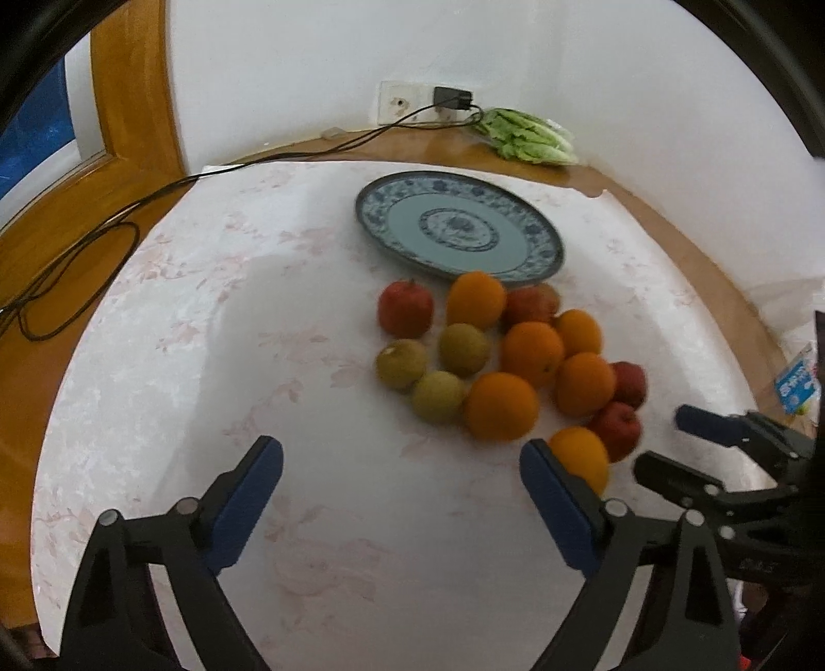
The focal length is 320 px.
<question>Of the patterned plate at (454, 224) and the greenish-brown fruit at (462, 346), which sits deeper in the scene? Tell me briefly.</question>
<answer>The patterned plate is the farther one.</answer>
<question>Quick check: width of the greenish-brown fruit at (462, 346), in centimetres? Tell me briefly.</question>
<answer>Looks like 3 cm.</answer>
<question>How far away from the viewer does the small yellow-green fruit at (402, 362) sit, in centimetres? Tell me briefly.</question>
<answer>Approximately 14 cm.</answer>
